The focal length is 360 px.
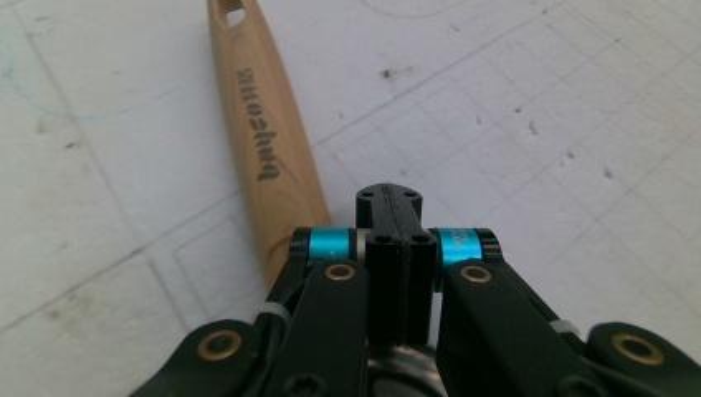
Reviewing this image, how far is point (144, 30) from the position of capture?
0.485ft

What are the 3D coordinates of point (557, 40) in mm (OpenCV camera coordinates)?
(92, -70, 158)

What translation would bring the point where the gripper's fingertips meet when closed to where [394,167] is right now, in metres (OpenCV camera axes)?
(0.006, -0.018, 0.014)

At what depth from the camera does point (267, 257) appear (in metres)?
0.099

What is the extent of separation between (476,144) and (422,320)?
0.079 m

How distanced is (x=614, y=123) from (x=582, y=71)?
0.027 metres

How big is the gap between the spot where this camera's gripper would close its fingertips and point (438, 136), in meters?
0.044

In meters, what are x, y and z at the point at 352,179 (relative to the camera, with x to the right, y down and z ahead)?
(0.001, -0.007, 0.125)

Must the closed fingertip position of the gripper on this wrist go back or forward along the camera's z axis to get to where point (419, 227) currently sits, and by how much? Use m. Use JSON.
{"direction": "back", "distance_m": 0.034}

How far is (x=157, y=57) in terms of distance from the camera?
0.468 ft

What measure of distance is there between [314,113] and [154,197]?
6.3 cm

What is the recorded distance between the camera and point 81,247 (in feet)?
0.361

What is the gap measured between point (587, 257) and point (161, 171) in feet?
0.478

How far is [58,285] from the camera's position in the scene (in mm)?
105

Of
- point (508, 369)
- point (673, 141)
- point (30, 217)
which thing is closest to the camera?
point (508, 369)

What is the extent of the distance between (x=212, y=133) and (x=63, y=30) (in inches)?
3.25

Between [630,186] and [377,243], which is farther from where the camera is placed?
[630,186]

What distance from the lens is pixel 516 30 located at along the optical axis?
160 mm

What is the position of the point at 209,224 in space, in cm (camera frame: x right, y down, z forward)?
(-4.6, 0.8, 11.5)

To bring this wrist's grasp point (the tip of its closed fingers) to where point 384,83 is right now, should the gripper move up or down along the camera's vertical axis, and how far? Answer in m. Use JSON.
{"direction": "up", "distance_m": 0.053}

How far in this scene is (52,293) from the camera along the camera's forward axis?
10.4cm

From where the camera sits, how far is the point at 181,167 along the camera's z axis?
123 mm

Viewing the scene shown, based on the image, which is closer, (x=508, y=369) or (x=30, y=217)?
(x=508, y=369)

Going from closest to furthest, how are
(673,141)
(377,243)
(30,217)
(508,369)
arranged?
(508,369), (377,243), (30,217), (673,141)

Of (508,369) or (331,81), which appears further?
(331,81)

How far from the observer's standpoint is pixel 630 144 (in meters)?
0.137

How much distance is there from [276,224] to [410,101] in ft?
0.251
